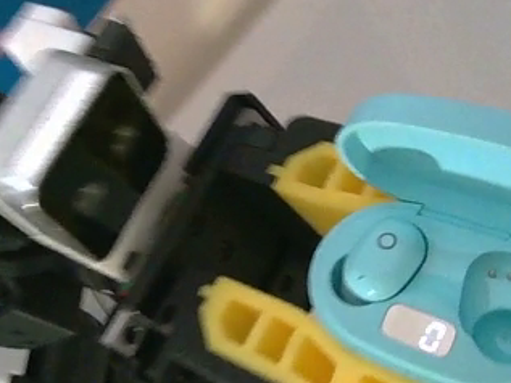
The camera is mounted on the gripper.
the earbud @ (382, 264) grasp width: 14mm
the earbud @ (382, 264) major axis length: 22mm
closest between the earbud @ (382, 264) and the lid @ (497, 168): The lid
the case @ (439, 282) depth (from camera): 143mm
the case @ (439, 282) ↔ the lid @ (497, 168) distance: 30mm
